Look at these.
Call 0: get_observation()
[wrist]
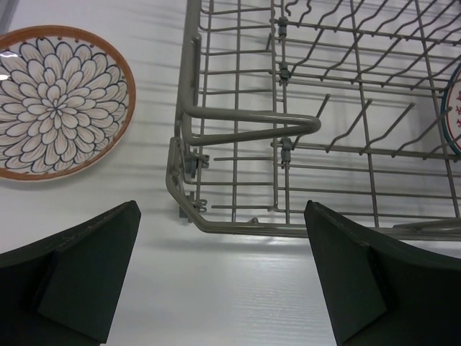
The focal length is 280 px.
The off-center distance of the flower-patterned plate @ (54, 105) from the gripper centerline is 21.8 cm left.
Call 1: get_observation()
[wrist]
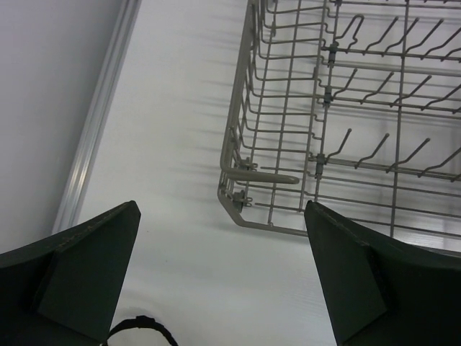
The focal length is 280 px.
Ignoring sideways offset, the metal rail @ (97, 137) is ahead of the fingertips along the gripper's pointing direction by 30.1 cm.
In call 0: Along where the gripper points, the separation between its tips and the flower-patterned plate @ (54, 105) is 21.5 cm.
